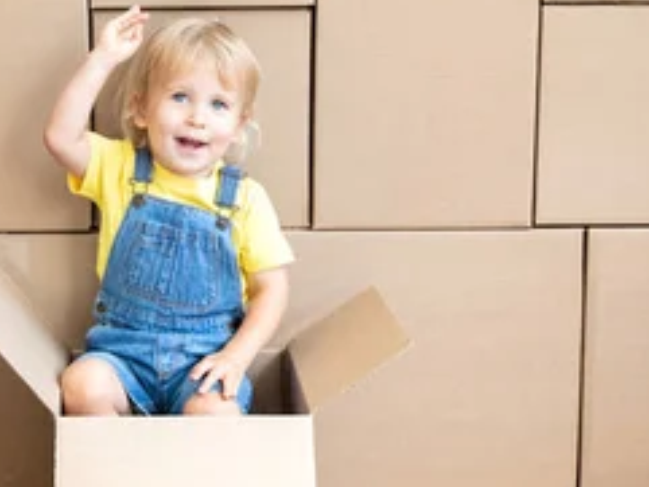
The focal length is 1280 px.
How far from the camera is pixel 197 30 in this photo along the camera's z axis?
5.64ft

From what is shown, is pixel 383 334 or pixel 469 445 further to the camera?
pixel 469 445

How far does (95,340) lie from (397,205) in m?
0.48

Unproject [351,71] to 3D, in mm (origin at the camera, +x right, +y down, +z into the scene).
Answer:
(37, -248, 1861)

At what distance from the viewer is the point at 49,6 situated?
1.78 metres

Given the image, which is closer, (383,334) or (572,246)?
(383,334)

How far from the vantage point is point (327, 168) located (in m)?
1.88

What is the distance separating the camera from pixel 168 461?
1.51 meters

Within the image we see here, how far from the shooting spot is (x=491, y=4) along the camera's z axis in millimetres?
1871

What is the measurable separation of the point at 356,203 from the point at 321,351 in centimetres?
26

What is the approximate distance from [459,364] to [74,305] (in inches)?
22.9

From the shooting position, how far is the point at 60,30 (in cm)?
179

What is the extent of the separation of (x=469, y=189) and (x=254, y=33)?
0.39 metres

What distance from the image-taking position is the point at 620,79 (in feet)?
6.29

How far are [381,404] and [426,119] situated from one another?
432 millimetres

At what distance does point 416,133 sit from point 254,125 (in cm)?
24

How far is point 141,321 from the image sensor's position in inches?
69.3

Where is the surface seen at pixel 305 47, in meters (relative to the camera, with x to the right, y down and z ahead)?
(-0.03, -0.28, 1.84)

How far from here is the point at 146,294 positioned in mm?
1753

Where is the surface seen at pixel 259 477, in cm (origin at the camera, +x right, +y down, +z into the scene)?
(-8, 28, 153)
